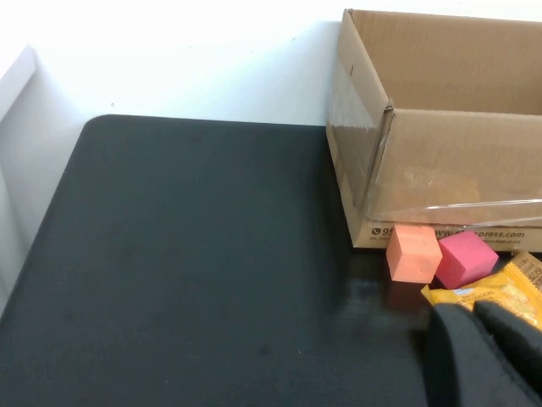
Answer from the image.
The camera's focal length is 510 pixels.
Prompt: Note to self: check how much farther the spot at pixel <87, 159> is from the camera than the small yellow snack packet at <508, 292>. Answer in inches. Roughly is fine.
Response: 5

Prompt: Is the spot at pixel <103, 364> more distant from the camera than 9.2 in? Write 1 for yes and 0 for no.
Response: 1

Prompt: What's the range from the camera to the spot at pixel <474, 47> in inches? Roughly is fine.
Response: 23

